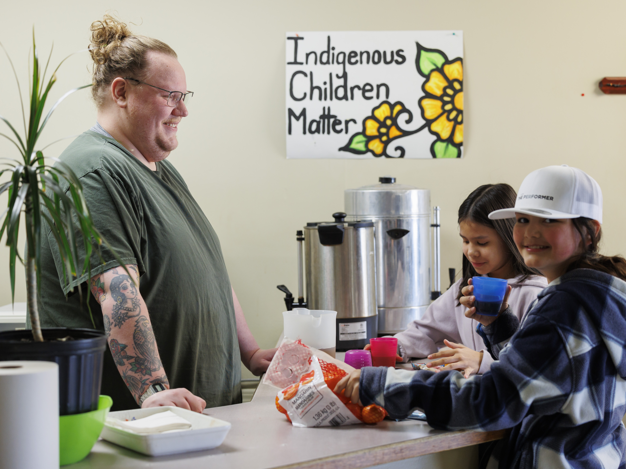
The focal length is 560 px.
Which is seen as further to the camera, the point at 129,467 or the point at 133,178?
the point at 133,178

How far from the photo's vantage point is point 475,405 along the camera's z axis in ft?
2.99

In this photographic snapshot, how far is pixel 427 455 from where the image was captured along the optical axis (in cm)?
102

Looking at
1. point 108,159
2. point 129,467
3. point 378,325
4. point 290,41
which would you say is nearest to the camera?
point 129,467

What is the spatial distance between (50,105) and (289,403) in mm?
1961

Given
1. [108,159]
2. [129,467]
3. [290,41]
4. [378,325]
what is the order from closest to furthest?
1. [129,467]
2. [108,159]
3. [378,325]
4. [290,41]

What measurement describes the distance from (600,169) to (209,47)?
5.86ft

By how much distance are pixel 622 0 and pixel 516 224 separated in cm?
192

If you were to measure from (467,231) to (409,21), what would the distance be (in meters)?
1.21

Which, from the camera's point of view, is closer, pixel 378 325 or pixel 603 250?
pixel 378 325

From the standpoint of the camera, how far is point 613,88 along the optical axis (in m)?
2.40

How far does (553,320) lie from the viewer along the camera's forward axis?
0.90 meters

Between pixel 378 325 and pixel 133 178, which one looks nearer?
pixel 133 178

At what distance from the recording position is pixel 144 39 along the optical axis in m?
1.39

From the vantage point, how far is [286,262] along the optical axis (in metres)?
2.45

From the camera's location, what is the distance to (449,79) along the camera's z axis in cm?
238

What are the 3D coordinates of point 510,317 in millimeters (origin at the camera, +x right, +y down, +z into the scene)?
(448, 189, 1251)

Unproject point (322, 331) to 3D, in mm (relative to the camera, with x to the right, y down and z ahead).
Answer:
(25, 257, 1474)

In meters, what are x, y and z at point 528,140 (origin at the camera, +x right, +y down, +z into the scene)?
(0.95, -0.41, 2.43)

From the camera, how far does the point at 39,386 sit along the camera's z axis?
2.30 ft

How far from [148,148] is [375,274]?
2.81 feet

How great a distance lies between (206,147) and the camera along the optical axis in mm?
2412

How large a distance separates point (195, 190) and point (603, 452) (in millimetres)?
1866
